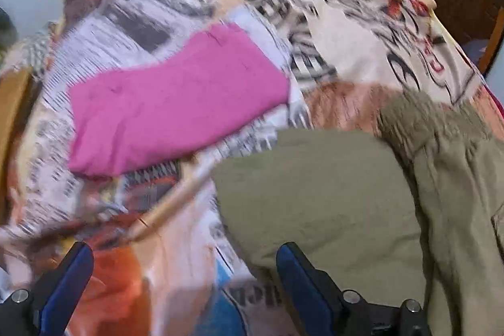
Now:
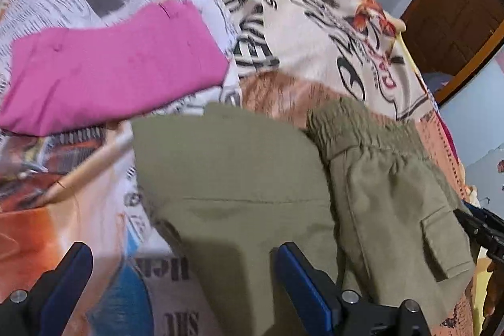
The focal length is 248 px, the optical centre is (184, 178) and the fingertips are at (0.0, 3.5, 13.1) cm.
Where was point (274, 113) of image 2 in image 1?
[343, 123]
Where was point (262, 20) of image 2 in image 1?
[309, 31]
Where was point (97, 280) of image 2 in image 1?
[187, 312]
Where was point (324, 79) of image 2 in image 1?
[380, 79]
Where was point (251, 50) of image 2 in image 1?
[306, 63]
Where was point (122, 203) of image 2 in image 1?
[208, 234]
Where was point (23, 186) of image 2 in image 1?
[103, 227]
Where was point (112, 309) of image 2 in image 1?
out of view
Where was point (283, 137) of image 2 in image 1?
[357, 148]
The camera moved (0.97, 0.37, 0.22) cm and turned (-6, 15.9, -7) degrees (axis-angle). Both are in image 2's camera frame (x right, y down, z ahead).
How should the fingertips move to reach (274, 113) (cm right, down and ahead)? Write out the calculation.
Match in image 1: (343, 123)
Lens distortion: too large to triangulate
Estimated depth ≈ 20.3 cm
Right of the camera ≈ 8.0 cm
Down from the camera ≈ -5.7 cm
From the fingertips = (right, down, depth) - fingertips = (8.0, -5.7, 20.3) - (0.0, 3.5, 13.1) = (8.0, -9.2, 7.2) cm
If I closed now, would that point be between the fingertips? no
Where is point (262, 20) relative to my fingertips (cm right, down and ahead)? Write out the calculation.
Match in image 1: (309, 31)
Lens distortion: too large to triangulate
Estimated depth ≈ 22.4 cm
Right of the camera ≈ 8.7 cm
Down from the camera ≈ -17.4 cm
From the fingertips = (right, down, depth) - fingertips = (8.7, -17.4, 22.4) - (0.0, 3.5, 13.1) = (8.7, -20.9, 9.3) cm
If I closed now, would that point be between the fingertips? no
